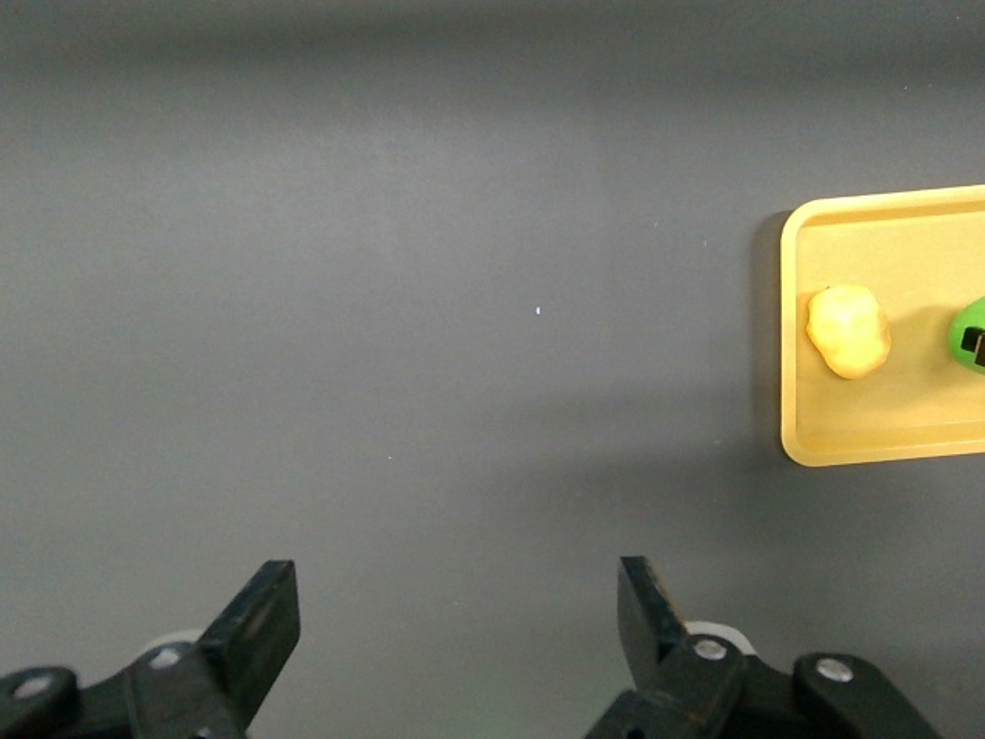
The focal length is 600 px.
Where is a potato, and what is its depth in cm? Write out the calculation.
Pixel: (847, 330)
Edges: (825, 290), (873, 370)
Apparent size = √((873 - 825)² + (370 - 290)²) = 93 px
Actual size ≈ 8.8 cm
Depth = focal length · actual size / apparent size = 600 · 8.8 / 93 = 56.8 cm
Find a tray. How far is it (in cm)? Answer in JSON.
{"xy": [862, 439], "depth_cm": 62.2}
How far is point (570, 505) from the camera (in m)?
0.645
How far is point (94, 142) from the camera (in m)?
0.577
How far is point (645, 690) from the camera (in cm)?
9.5
